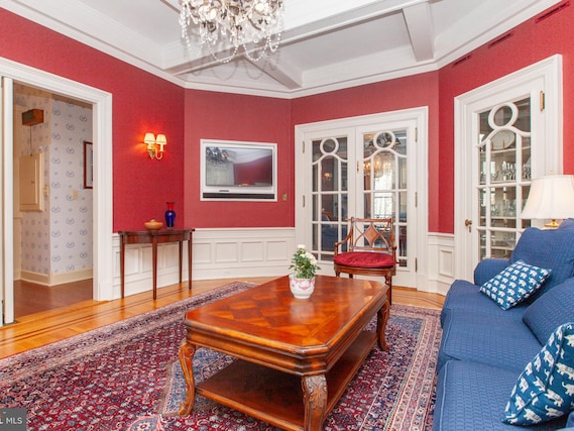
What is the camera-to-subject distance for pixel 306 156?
5.03 metres

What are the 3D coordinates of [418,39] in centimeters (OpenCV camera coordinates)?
(137, -184, 361)

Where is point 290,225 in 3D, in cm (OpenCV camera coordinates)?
(4, 15, 514)

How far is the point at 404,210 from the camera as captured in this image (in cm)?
437

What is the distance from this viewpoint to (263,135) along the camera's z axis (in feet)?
16.5

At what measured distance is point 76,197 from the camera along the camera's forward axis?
480 centimetres

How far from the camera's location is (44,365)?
2070 millimetres

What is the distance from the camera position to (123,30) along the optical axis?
12.0 feet

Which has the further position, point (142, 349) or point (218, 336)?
point (142, 349)

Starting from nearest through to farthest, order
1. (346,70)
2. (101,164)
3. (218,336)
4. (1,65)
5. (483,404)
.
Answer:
(483,404) < (218,336) < (1,65) < (101,164) < (346,70)

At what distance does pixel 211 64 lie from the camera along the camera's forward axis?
4129 mm

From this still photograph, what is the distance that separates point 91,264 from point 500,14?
18.8ft

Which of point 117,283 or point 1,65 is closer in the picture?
point 1,65

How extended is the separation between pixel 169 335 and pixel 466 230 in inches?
124

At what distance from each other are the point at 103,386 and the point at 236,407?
0.89 meters

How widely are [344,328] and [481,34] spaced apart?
3.37m

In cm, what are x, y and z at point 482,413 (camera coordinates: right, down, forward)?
(57, 58, 102)

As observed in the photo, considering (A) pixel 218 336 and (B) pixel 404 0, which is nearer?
(A) pixel 218 336

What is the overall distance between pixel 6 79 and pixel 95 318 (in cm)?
217

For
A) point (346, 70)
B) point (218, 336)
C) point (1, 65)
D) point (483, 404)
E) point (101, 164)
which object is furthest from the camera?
point (346, 70)

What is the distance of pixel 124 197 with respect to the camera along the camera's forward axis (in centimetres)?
386

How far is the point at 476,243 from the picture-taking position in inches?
143

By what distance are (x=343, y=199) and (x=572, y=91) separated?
2628 millimetres
